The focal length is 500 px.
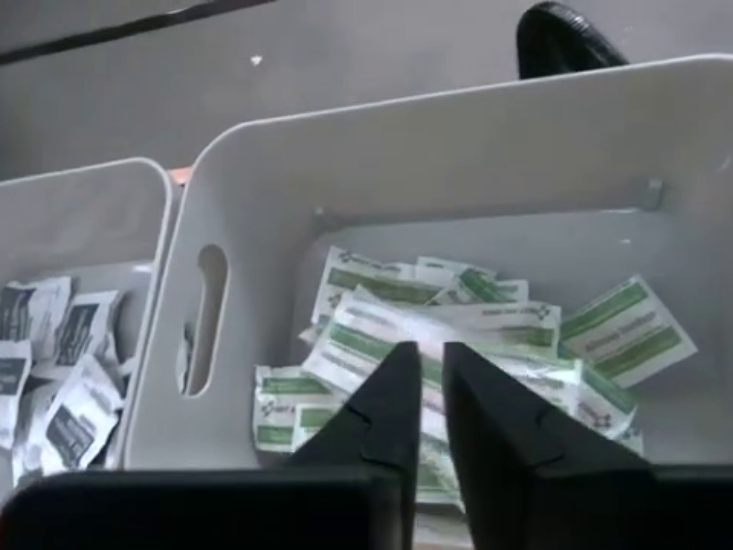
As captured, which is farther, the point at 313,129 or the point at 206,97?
the point at 206,97

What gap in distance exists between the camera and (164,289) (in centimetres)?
17.3

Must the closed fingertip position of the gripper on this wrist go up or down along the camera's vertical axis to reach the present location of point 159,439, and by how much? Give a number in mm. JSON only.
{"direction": "down", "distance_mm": 35}

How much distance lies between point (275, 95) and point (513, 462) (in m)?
1.58

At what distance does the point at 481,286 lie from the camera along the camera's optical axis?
0.20m

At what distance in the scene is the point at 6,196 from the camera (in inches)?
9.17

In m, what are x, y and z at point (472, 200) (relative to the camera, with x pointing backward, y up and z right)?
(-0.210, 0.032, 0.046)

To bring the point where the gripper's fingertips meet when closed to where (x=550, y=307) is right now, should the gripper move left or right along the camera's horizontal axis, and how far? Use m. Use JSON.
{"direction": "right", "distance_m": 0.053}

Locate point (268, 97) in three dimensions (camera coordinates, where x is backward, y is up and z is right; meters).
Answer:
(-1.514, 0.541, -0.298)

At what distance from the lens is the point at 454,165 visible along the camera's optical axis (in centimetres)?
18.9

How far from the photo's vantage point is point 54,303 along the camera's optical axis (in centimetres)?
29.4

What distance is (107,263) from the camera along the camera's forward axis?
0.29 m

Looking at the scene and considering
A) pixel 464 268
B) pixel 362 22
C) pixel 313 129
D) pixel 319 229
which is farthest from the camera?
pixel 362 22

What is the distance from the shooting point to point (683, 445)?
0.538 ft

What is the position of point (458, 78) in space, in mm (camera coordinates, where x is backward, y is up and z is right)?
(-1310, 525, 248)

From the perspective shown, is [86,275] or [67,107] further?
[67,107]

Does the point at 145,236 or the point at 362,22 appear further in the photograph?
the point at 362,22

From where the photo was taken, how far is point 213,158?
187 mm

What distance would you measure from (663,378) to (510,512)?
0.14 metres

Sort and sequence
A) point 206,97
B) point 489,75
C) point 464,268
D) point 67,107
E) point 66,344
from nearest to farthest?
point 464,268 → point 66,344 → point 489,75 → point 206,97 → point 67,107

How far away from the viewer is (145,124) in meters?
1.65

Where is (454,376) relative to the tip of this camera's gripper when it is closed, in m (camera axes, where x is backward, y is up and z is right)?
(0.021, 0.000, 0.000)

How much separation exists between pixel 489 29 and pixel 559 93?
1.36m

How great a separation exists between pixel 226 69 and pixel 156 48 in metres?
0.36

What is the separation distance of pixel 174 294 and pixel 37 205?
0.11 m

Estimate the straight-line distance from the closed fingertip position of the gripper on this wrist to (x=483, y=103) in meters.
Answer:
0.09

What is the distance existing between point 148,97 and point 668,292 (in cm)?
184.6
